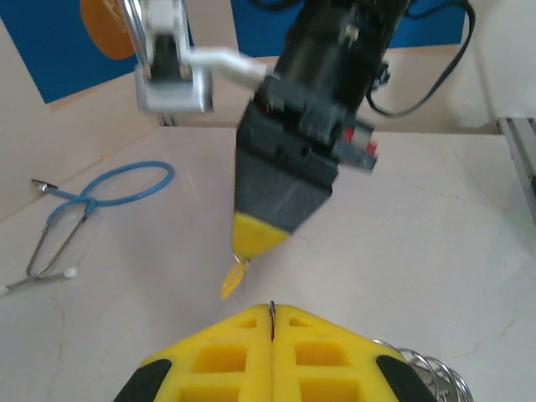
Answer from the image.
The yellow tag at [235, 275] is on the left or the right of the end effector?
To reach the yellow tag at [235, 275], the hand has to go left.
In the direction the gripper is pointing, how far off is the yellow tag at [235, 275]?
The approach depth from the fingertips to the yellow tag at [235, 275] is about 11.0 cm.
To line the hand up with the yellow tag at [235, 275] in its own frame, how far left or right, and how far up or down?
To center the yellow tag at [235, 275] on the tool axis, the gripper moves 2.5 cm to the left and 7.1 cm down.
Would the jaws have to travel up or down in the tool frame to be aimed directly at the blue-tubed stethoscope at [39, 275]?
In the tool frame, the vertical direction toward the blue-tubed stethoscope at [39, 275] is down.
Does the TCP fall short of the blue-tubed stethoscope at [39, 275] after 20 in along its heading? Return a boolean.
False
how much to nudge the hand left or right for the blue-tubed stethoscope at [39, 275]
In the left-right direction, the blue-tubed stethoscope at [39, 275] is displaced from the claw by 26.9 cm to the left.
